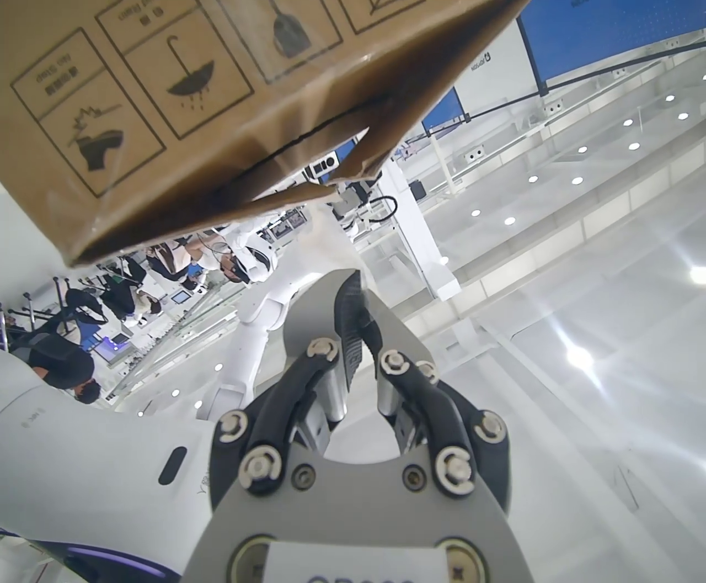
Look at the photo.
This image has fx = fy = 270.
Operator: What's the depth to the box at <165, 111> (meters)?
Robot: Its depth is about 0.090 m.
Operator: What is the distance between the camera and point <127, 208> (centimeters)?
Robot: 9.8 cm or so.
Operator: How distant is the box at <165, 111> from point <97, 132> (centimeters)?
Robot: approx 2.6 cm
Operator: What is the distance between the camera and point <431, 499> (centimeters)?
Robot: It's about 5.6 cm away.
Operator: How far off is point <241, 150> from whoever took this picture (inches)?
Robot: Looks like 4.7 in.
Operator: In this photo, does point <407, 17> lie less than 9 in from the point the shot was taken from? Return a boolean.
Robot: true
